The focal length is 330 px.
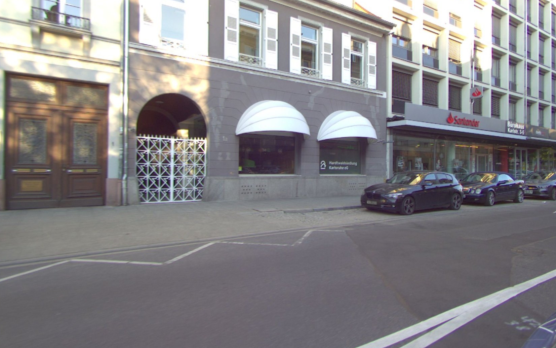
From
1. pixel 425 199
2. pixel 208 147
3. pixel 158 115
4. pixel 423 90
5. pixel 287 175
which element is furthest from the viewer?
pixel 423 90

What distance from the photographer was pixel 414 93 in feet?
61.8

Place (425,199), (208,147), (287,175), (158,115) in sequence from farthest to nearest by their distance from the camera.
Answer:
(158,115) > (287,175) > (208,147) > (425,199)

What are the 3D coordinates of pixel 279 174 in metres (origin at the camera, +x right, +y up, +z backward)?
(0.09, -0.03, -13.68)

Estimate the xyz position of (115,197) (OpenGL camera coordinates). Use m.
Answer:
(-5.06, -0.70, -10.47)

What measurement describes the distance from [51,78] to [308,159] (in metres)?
9.44

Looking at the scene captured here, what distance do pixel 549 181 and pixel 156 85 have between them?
61.3 feet

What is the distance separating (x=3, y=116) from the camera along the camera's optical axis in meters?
9.01

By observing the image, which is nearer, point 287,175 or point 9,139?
point 9,139

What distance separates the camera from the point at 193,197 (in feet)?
39.7

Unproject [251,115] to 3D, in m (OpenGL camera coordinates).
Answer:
(-0.98, 2.09, -12.28)

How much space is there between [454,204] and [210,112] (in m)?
9.34

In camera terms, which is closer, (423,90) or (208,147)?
(208,147)

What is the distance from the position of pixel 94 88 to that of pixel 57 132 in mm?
1662

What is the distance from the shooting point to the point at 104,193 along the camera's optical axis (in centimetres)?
1054

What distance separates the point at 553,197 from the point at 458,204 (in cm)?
845

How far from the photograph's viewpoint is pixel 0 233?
6.89m

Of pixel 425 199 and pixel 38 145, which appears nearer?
pixel 38 145

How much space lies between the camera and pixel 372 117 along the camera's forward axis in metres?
16.5

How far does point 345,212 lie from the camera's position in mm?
10944

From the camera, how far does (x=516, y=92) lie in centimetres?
2446

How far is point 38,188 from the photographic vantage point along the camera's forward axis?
967 centimetres

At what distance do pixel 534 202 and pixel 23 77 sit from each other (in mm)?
19913
